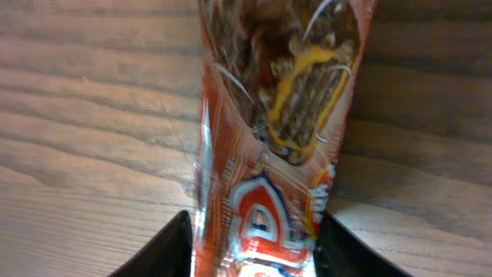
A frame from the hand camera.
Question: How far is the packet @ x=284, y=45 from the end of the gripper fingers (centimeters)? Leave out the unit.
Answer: 6.8

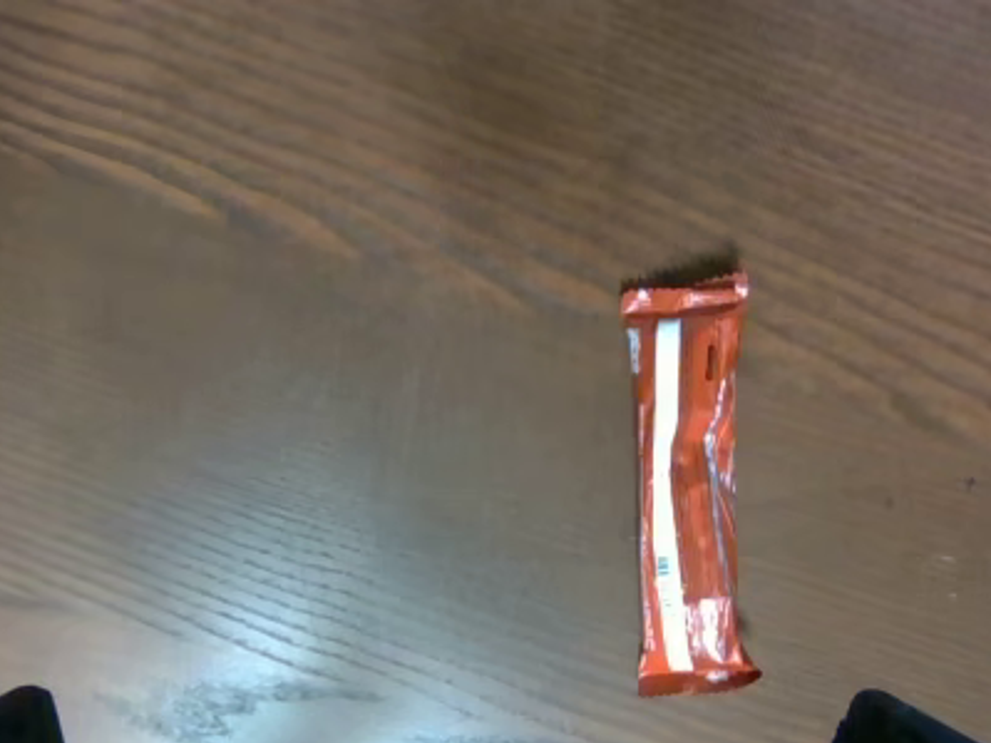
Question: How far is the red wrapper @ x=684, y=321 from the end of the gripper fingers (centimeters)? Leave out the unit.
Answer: 28.1

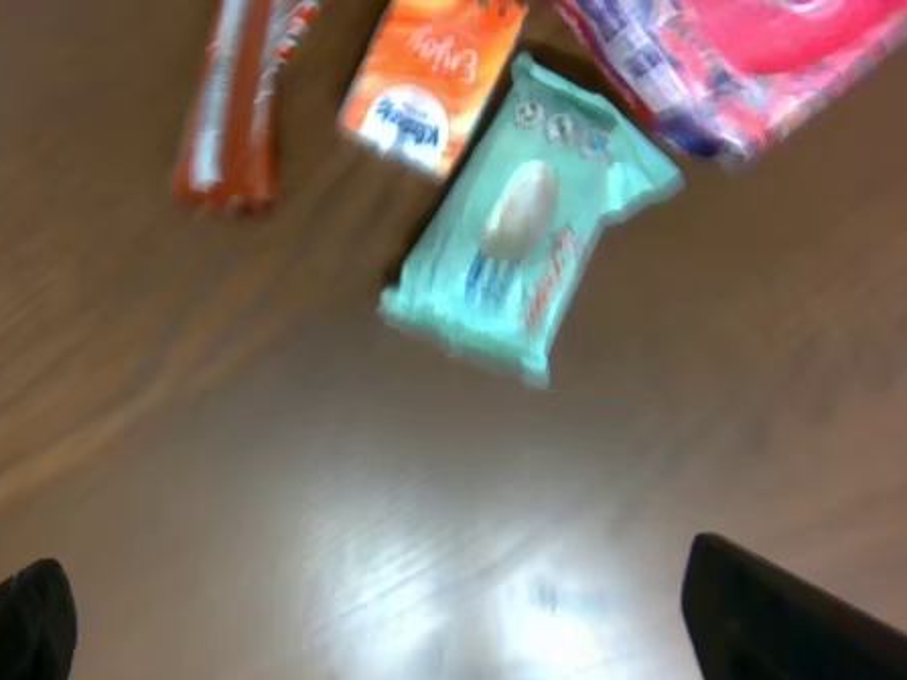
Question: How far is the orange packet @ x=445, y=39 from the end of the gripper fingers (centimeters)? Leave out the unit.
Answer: 23.4

